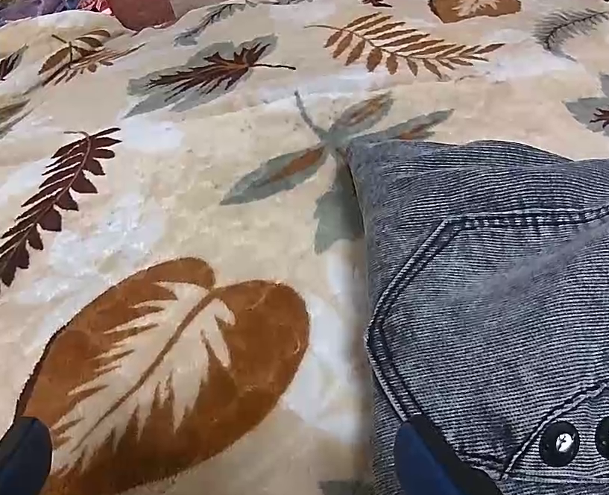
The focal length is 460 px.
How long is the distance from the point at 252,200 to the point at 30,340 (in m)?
0.144

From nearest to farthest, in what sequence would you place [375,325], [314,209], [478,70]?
[375,325]
[314,209]
[478,70]

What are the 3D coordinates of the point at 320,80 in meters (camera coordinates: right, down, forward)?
(0.017, -0.133, 0.349)

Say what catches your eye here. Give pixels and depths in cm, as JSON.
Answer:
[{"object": "plush cream blanket", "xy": [146, 200], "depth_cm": 27.1}]

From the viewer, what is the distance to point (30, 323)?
0.205 meters

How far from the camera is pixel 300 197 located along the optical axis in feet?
0.846

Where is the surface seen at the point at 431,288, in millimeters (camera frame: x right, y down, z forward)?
(47, 14, 163)

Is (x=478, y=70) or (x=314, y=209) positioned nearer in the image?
(x=314, y=209)

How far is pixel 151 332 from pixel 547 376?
0.539ft

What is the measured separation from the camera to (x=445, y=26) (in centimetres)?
41.7

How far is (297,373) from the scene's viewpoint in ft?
0.588

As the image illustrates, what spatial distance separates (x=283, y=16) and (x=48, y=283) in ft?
1.283

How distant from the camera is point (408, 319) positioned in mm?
159

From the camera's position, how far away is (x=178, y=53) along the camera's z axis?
17.26 inches

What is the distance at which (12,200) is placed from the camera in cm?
28.7

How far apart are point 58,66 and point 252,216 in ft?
1.269

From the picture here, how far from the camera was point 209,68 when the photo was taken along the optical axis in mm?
394

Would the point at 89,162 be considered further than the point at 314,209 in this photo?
Yes
